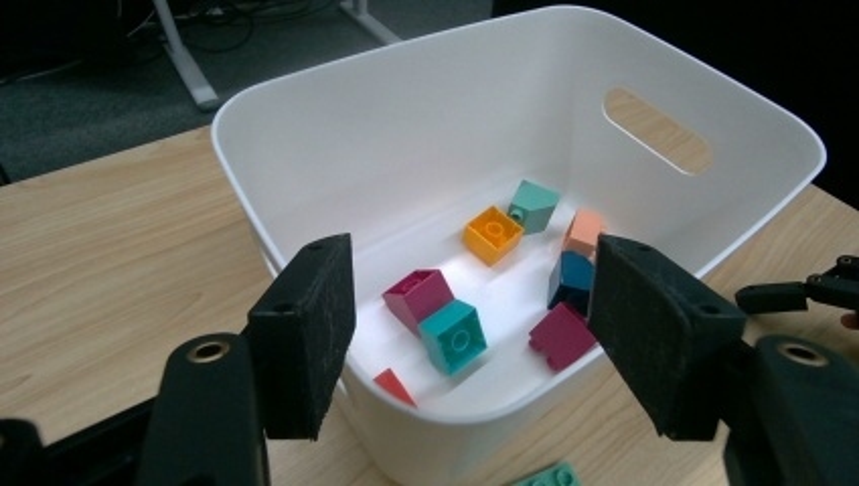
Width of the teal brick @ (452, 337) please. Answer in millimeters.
38 mm

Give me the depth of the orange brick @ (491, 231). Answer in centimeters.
Its depth is about 32.9 cm.

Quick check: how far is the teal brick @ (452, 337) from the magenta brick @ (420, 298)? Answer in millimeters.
approx 31 mm

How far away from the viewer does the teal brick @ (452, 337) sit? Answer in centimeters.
I'd estimate 25.7 cm.

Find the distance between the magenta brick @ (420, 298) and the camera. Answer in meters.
0.270 m or so.

